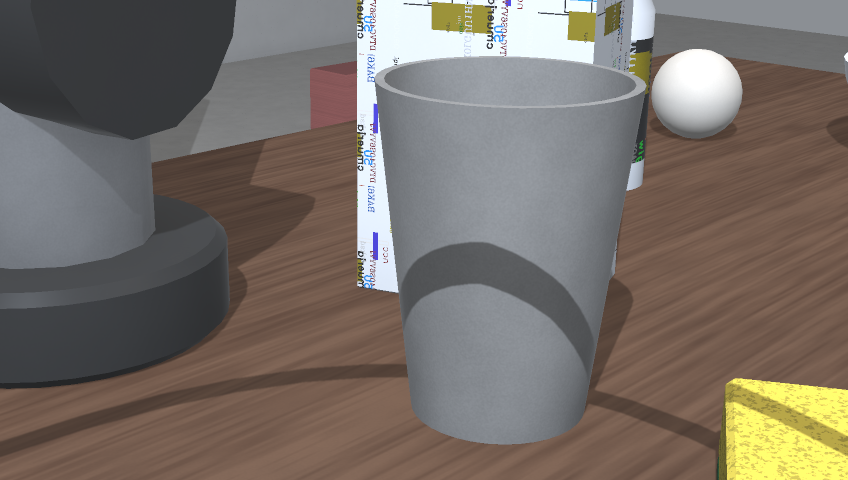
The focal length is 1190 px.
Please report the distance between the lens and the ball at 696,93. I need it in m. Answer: 0.737 m.
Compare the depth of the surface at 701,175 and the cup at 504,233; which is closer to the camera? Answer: The cup at 504,233.
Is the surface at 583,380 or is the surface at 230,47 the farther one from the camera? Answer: The surface at 230,47.
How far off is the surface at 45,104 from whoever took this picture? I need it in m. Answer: 0.389 m.
